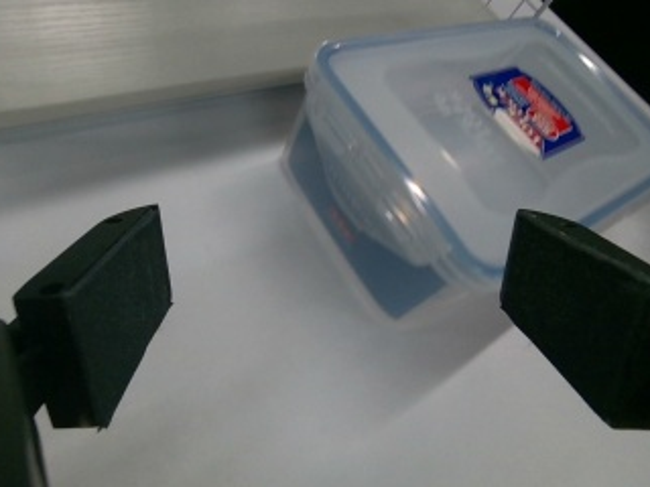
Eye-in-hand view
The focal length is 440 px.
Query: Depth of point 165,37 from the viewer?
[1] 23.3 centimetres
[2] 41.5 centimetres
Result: 1
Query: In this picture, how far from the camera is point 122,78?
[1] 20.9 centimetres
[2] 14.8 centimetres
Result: 1
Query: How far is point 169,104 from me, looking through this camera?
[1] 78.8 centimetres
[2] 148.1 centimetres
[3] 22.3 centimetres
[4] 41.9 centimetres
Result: 3
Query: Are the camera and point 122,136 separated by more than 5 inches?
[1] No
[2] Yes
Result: 2
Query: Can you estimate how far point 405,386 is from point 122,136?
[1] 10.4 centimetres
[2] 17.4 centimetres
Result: 2
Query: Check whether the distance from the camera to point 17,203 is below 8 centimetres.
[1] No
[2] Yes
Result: 1
